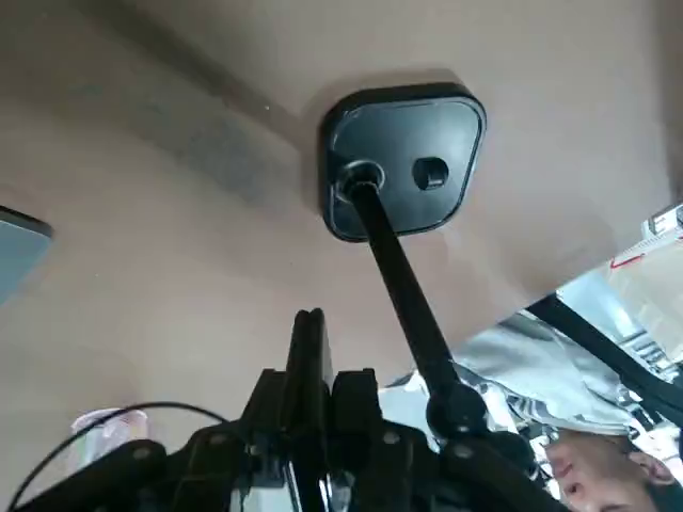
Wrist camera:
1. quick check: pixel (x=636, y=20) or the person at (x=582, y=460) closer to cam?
Pixel (x=636, y=20).
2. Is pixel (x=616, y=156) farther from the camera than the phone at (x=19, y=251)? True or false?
True.
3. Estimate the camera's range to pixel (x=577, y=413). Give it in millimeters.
723 mm.
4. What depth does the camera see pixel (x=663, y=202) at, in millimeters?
490 mm.
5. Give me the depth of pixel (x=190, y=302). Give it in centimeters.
38.3 cm.
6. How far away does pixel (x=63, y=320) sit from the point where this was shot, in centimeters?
35.2 cm.
